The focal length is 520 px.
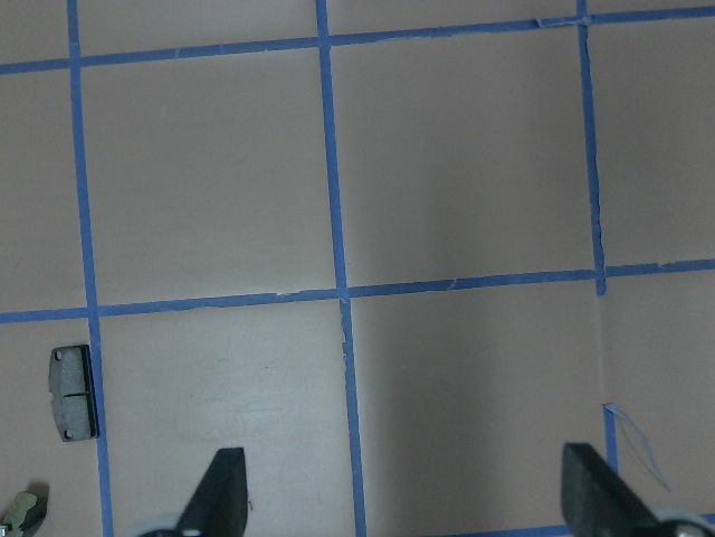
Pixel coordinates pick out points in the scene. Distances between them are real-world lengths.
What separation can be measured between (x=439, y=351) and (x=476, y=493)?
0.452 ft

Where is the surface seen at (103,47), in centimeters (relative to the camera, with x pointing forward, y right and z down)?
(49.3, -24.5, -21.3)

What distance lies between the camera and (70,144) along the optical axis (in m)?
0.493

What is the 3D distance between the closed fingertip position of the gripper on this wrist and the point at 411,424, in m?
0.341

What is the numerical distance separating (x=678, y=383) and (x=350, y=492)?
325mm

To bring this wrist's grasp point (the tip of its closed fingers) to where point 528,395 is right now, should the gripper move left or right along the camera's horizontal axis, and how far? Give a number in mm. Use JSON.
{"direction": "right", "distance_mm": 146}

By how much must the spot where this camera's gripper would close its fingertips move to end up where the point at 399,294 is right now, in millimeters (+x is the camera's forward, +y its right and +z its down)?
(328, 24, -35)

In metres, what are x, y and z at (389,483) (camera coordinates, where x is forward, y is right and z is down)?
(0.488, 0.027, 0.201)

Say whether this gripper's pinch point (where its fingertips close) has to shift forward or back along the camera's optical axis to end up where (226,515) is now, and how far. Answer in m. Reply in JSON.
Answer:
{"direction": "back", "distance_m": 0.035}

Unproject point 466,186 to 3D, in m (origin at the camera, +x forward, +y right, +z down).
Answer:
(0.488, 0.100, -0.079)

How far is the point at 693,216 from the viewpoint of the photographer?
48.5cm

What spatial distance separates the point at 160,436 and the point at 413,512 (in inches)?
9.85

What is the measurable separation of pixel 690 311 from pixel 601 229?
0.372ft

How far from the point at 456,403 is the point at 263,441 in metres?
0.186

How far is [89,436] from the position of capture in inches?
18.99

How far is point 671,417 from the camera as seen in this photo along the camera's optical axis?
48.4 centimetres

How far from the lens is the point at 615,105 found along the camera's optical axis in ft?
1.596

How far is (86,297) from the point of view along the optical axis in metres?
0.493

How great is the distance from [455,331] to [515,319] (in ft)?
0.189

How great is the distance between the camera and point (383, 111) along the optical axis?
1.606 ft

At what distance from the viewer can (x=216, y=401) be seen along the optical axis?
0.491 metres

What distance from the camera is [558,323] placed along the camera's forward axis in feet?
1.595
